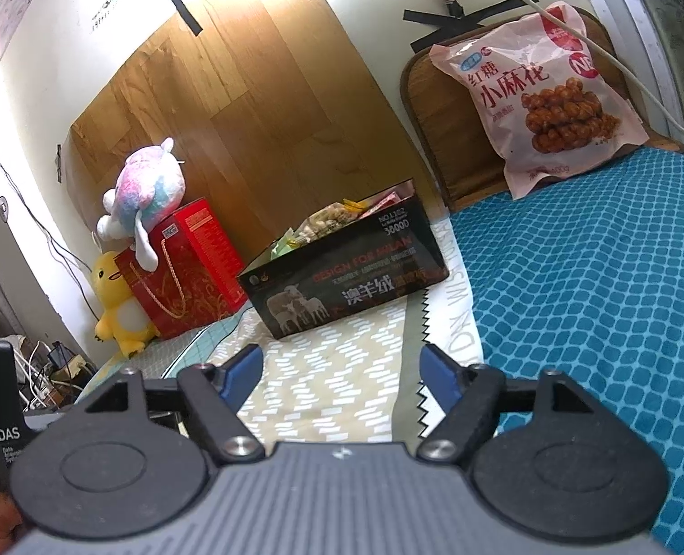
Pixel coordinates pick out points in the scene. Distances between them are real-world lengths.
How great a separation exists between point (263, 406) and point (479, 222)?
0.292 m

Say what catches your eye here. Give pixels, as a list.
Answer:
- snacks (326, 222)

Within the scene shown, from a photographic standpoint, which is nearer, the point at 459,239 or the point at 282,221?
the point at 459,239

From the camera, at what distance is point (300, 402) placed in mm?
237

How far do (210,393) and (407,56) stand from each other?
1.589ft

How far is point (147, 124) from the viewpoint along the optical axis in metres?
0.498

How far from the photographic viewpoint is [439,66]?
14.48 inches

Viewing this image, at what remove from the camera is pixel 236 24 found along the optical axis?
15.32 inches

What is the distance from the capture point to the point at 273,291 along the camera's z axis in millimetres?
329

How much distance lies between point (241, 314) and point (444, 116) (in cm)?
41.8

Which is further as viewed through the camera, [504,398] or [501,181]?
[501,181]

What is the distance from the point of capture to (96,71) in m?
0.449

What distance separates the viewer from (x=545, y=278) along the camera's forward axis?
0.211 meters

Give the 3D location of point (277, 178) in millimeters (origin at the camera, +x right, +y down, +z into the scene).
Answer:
(-102, -156, 508)

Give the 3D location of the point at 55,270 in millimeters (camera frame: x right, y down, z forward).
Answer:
(-734, -10, 629)

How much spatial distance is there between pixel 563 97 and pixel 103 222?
28.67 inches

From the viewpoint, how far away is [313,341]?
31.0 centimetres

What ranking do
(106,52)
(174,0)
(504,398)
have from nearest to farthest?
(504,398), (174,0), (106,52)
